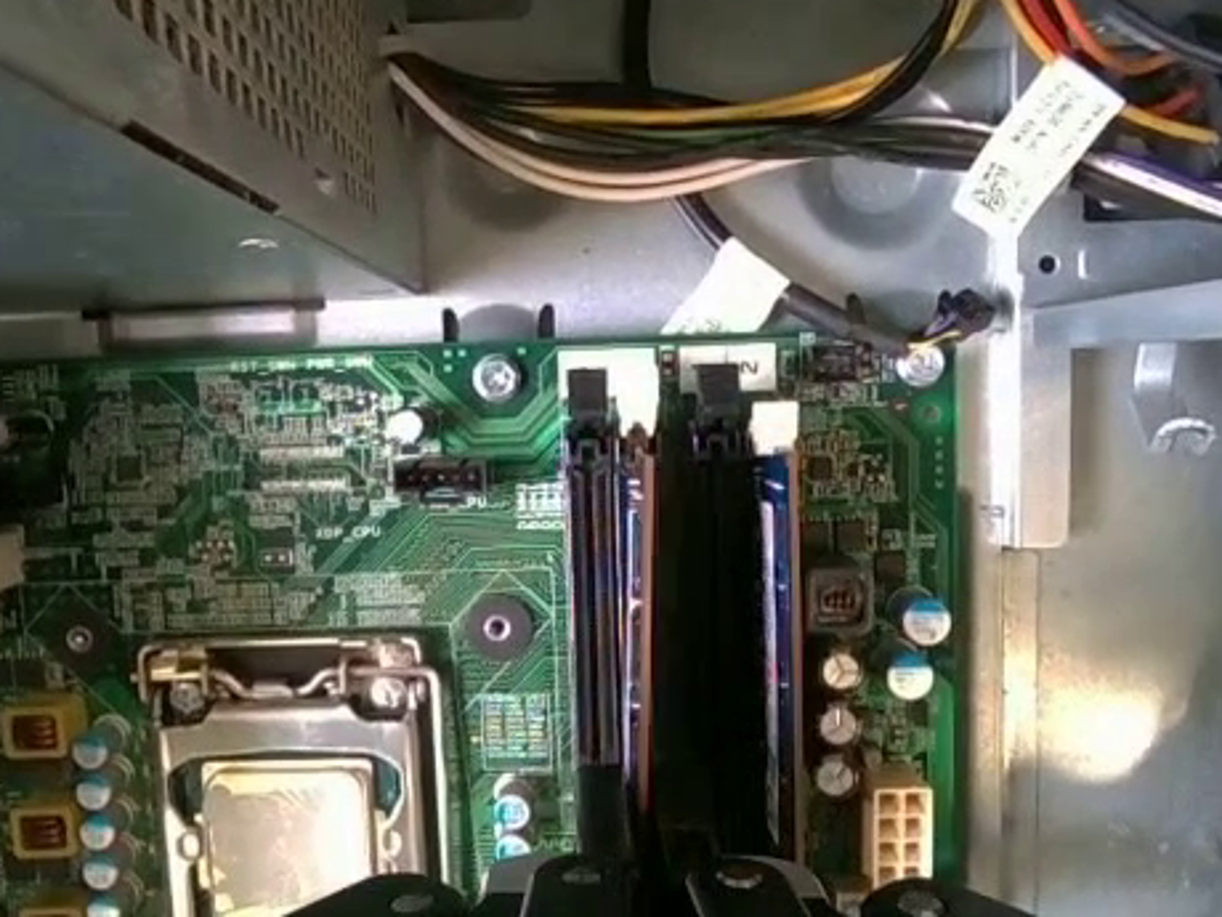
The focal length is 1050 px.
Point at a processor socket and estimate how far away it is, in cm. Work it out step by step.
Pixel: (298, 748)
Edges: (163, 802), (443, 767)
Size in the image = sqrt((443 - 163)^2 + (802 - 767)^2) = 282 px
Actual size: about 5.0 cm
Distance = focal length * actual size / size in the image = 1050 * 5.0 / 282 = 18.6 cm
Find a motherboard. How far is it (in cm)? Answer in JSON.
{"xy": [110, 657], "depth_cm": 18.7}
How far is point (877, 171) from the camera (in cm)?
18.7
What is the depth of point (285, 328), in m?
0.186
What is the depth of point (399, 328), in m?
0.188
